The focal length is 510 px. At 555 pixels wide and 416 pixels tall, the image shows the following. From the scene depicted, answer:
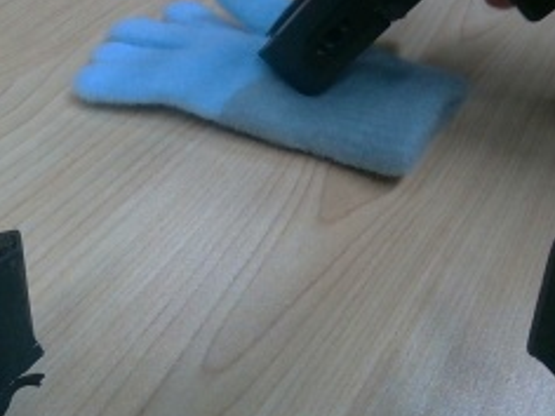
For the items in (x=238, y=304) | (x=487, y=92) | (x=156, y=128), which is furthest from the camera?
(x=487, y=92)

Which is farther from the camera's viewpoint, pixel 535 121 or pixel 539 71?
pixel 539 71

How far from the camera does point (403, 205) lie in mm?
164

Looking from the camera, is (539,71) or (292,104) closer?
(292,104)

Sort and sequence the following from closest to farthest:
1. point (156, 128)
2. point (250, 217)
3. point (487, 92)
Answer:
point (250, 217) → point (156, 128) → point (487, 92)

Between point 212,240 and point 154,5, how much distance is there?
0.140 m

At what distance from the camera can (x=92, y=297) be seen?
13.2cm

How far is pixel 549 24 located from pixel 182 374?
0.761ft

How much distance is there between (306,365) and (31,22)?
7.55 inches

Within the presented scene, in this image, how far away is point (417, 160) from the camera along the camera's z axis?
0.587 ft

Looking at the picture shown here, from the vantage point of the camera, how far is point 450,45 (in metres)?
0.230

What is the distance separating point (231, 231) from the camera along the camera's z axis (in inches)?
5.97

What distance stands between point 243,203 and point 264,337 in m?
0.046

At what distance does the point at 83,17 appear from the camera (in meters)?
0.225

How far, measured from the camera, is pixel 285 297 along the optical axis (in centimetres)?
13.8

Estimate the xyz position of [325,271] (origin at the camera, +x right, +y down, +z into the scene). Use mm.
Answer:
(13, 18, 145)

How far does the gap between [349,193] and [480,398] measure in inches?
2.77

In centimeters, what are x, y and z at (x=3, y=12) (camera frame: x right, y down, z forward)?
(-12.4, -8.8, 22.4)

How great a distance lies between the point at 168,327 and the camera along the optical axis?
12.8cm

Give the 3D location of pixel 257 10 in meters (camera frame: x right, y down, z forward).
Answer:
(-0.008, -0.078, 0.206)

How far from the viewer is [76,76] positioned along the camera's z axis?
196 mm

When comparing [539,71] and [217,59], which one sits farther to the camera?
[539,71]

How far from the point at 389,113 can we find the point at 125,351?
110 millimetres
